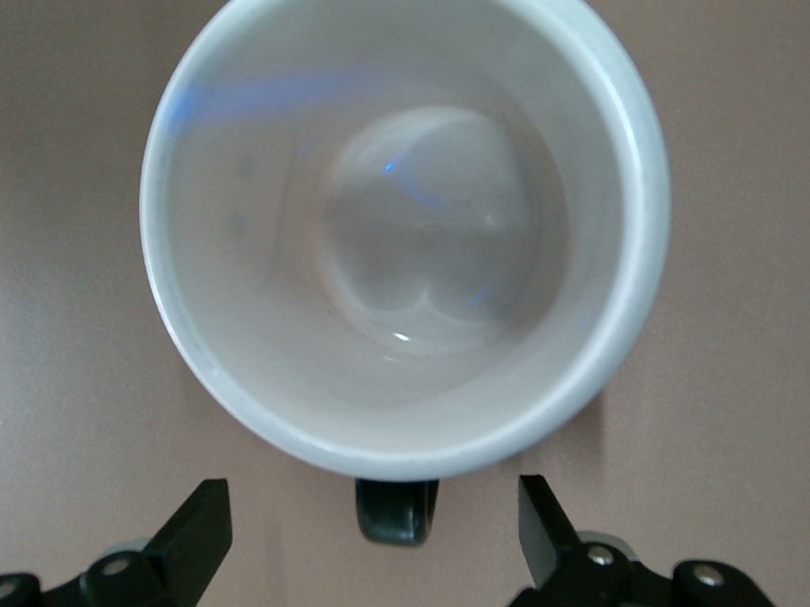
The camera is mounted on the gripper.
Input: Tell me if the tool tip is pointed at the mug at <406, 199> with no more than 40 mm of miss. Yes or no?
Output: no
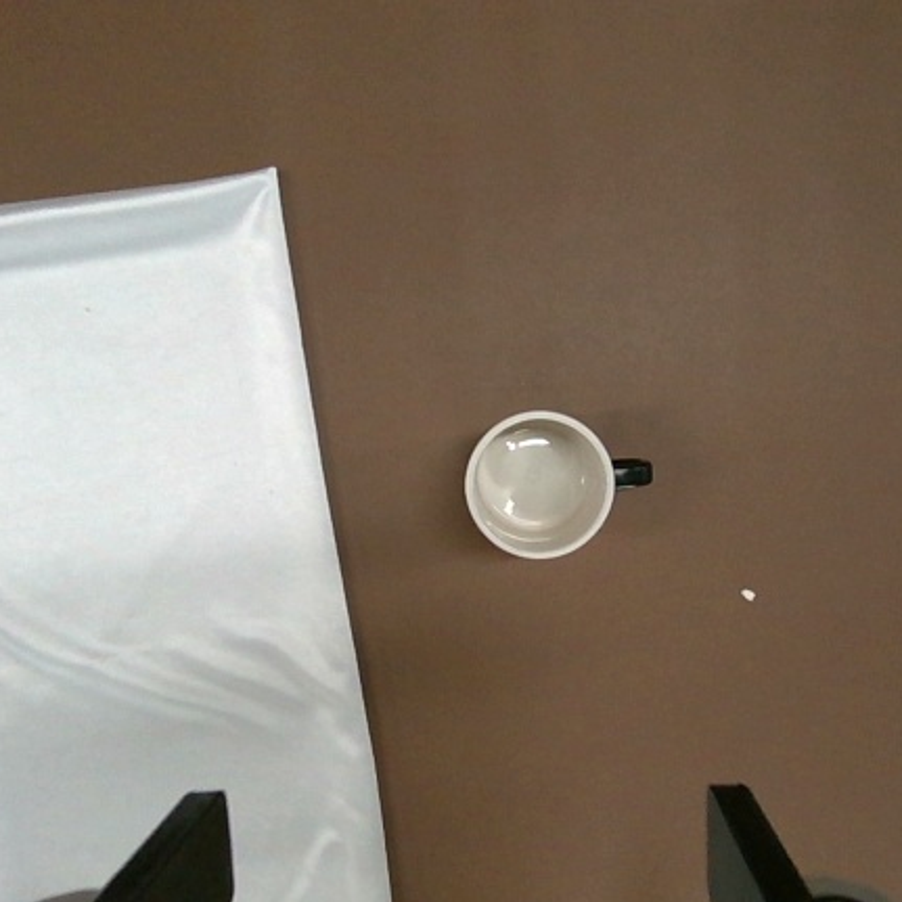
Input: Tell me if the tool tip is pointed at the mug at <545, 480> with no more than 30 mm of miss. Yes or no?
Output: no
